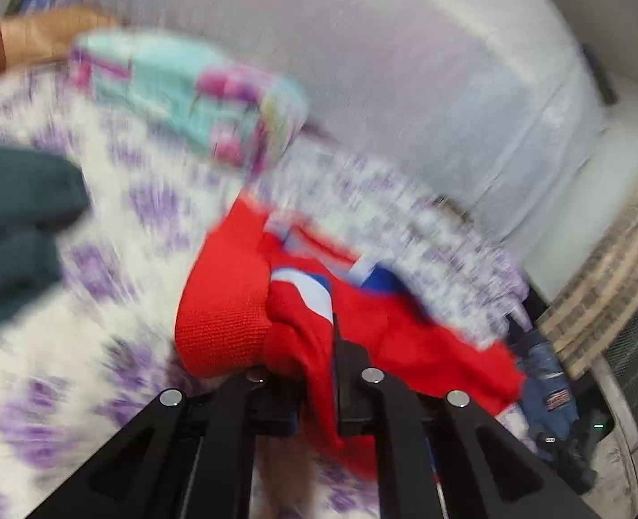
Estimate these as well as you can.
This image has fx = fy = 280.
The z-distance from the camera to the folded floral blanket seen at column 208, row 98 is two hundred ninety-nine millimetres.
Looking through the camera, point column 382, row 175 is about six hundred ninety-four millimetres away.
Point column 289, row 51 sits five hundred sixty-eight millimetres from the camera.
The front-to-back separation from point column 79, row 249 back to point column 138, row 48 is one hundred twenty millimetres.
